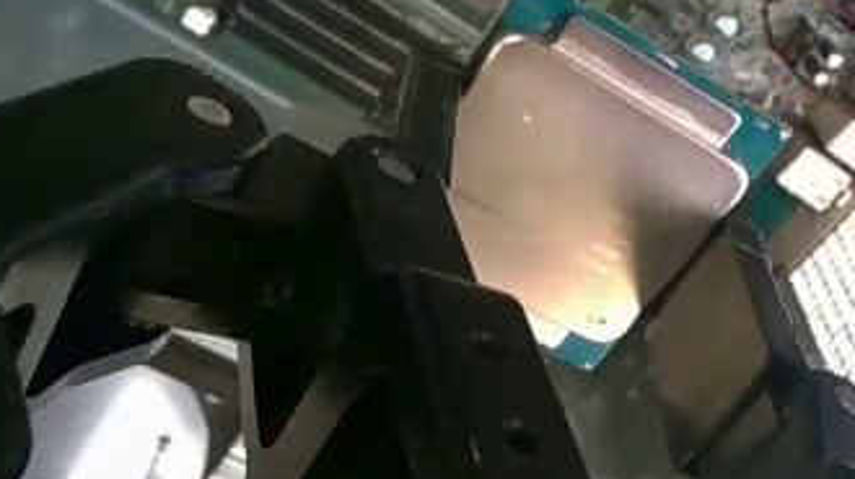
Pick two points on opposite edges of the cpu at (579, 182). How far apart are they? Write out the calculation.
Actual size ≈ 4.0 cm
Endpoints: (459, 104), (691, 255)
Size in the image = √((691 - 459)² + (255 - 104)²) = 277 px
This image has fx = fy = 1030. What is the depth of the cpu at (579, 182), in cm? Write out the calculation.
Depth = focal length × actual size / size in the image = 1030 × 4.0 / 277 = 14.9 cm
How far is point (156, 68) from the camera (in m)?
0.105
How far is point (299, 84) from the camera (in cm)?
37.0
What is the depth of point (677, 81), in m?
0.139
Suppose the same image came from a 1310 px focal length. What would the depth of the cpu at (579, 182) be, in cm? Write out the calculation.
Depth = focal length × actual size / size in the image = 1310 × 4.0 / 277 = 18.9 cm
